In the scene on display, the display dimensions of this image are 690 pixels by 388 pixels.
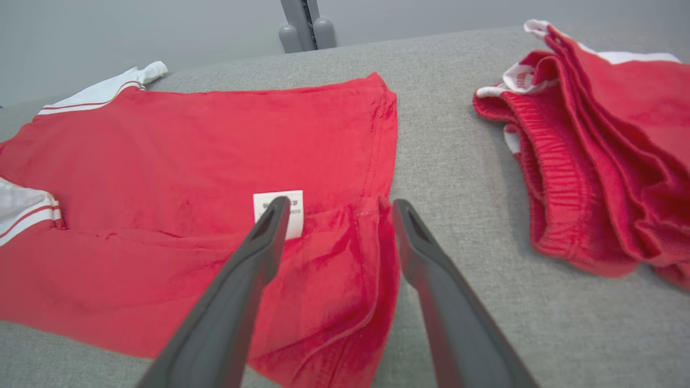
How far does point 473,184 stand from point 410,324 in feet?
0.308

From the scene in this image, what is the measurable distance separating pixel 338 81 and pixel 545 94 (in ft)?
0.518

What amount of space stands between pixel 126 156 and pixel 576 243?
31.9cm

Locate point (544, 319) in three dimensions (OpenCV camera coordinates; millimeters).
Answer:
(103, 65, 130)

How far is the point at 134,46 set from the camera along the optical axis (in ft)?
1.816

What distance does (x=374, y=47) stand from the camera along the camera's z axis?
26.9 cm

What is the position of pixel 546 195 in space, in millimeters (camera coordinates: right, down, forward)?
(96, 1, 122)

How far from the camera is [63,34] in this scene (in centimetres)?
52.5

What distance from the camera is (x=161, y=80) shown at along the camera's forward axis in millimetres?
306

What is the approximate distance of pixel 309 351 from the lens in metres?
0.126

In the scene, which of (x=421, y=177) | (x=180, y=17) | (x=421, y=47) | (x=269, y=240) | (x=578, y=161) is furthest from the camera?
(x=180, y=17)

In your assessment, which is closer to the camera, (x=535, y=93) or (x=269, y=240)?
(x=269, y=240)

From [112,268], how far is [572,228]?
0.259 meters

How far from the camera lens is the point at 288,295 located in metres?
0.137

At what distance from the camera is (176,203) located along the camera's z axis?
0.188 metres

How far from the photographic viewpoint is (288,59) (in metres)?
0.284

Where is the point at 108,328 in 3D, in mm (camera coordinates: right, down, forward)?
(-139, 81, 149)

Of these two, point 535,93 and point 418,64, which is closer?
point 535,93

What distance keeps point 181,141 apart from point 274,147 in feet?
0.284

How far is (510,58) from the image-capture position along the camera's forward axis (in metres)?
0.225

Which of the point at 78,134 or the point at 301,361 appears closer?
the point at 301,361

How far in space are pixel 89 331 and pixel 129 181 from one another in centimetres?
11.1

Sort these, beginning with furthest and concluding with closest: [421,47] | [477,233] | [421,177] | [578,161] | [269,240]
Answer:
[421,47], [421,177], [477,233], [578,161], [269,240]
